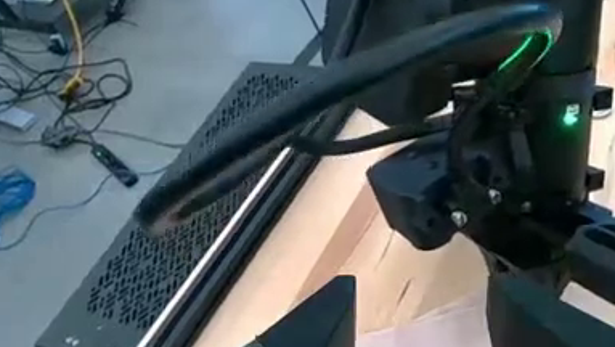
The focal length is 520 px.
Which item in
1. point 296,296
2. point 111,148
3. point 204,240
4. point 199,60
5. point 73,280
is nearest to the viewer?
point 296,296

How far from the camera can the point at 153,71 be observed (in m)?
2.266

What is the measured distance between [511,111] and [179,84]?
2.037 meters

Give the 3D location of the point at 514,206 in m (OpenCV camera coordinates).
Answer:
(0.097, 0.015, 0.232)

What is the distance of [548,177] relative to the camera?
0.755ft

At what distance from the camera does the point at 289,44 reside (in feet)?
6.948

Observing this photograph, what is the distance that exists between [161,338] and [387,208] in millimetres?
222

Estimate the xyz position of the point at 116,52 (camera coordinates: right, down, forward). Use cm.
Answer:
(-83.4, -53.2, 247.1)

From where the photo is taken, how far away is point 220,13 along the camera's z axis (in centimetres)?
243.5

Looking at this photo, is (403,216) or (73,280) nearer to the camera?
(403,216)

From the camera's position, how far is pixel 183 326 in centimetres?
37.7

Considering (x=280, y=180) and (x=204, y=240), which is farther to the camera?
(x=204, y=240)

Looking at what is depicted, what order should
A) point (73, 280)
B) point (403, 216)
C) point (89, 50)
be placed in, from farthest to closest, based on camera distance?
1. point (89, 50)
2. point (73, 280)
3. point (403, 216)

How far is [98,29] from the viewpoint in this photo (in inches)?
105.15

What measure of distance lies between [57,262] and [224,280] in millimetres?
1454

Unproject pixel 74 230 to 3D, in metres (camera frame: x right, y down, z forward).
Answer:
(-0.730, 0.185, 1.743)

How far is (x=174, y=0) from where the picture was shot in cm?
266.3

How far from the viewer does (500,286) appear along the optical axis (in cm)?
9.4

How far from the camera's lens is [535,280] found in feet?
0.787

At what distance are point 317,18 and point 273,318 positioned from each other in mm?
1957

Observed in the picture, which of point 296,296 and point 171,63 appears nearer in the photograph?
point 296,296

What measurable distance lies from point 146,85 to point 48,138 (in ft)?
1.359

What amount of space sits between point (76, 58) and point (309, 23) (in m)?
1.082
